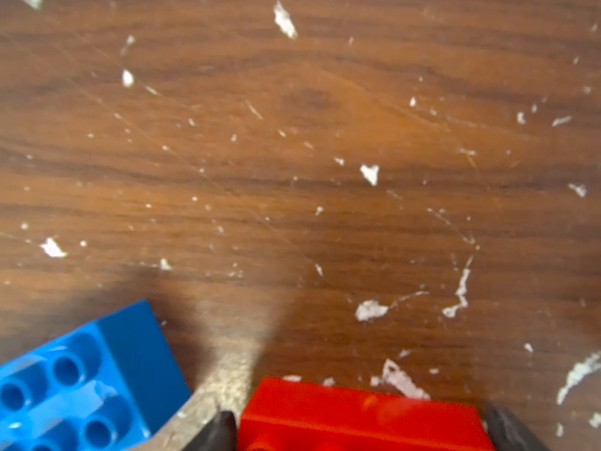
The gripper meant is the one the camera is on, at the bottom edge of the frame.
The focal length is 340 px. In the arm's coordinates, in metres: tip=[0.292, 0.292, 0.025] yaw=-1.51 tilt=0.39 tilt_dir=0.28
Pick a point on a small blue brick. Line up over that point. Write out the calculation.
Small blue brick: pixel (81, 398)
Going straight down, the gripper lands at: (353, 432)
Gap right in the image ≈ -0.068 m
Gap up in the image ≈ 0.014 m
Image right, in the arm's axes = (cos(yaw), sin(yaw)) = (cos(-1.51), sin(-1.51)) = (0.061, -0.998)
Image up, in the arm's axes = (-sin(yaw), cos(yaw)) = (0.998, 0.061)
Move = gap right × image right + gap up × image up = -0.068 × (0.061, -0.998) + 0.014 × (0.998, 0.061) = (0.010, 0.069) m
Goal = tip + move = (0.292, 0.292) + (0.010, 0.069) = (0.302, 0.361) m
Length of the move = √(0.010² + 0.069²) = 0.070 m
Lined up already (within 0.02 m)? 0.070 ≥ 0.02, so no
